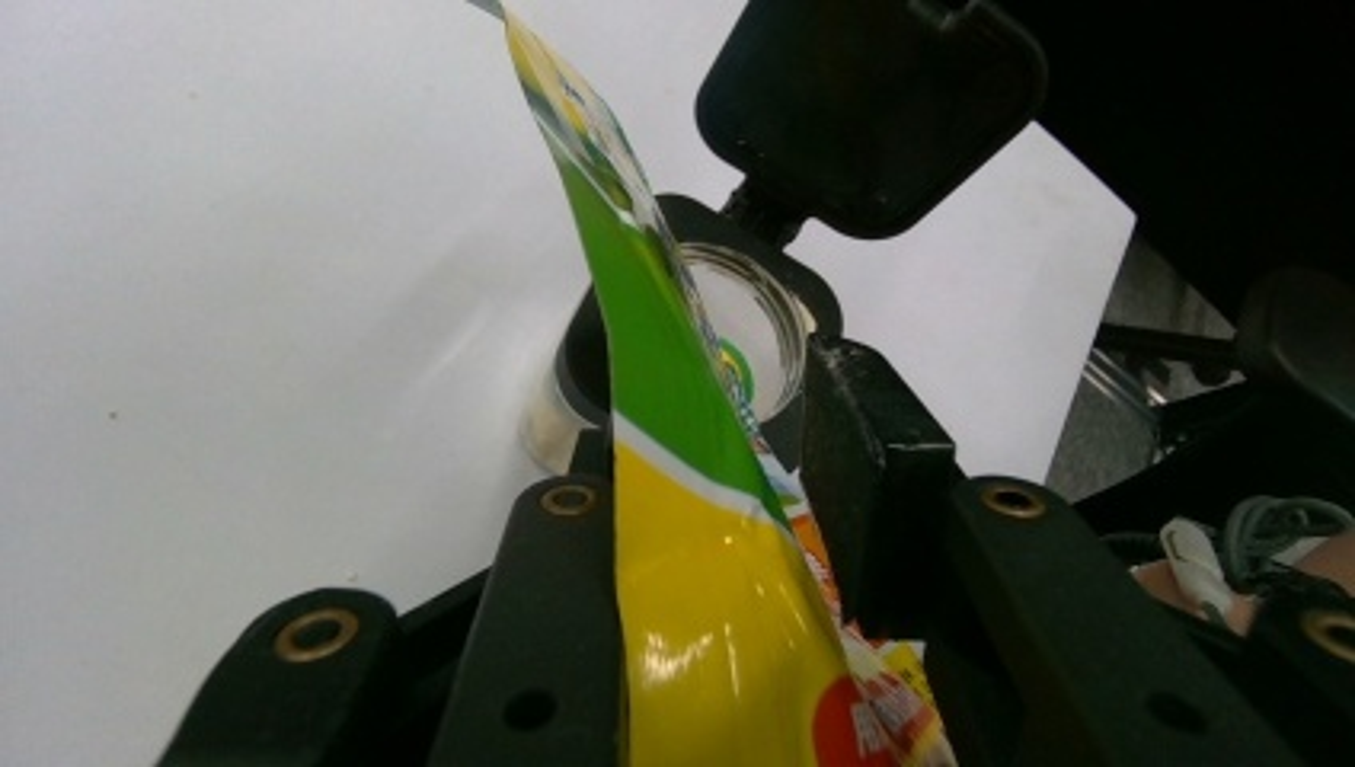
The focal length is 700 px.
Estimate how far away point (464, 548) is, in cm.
23.2
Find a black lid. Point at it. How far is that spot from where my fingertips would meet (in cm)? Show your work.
Where the fingertips would meet: pixel (739, 396), depth ≈ 11.2 cm
Black lid: pixel (867, 94), depth ≈ 17.7 cm
Forward = object depth − fingertip depth = 17.7 − 11.2 = 6.5 cm
Right of the fingertips ≈ 3.9 cm
Down from the fingertips ≈ -7.6 cm
Total distance = √(forward² + right² + down²) = √(6.5² + 3.9² + (-7.6)²) = 10.7 cm
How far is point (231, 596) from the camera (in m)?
0.205
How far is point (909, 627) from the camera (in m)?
0.084
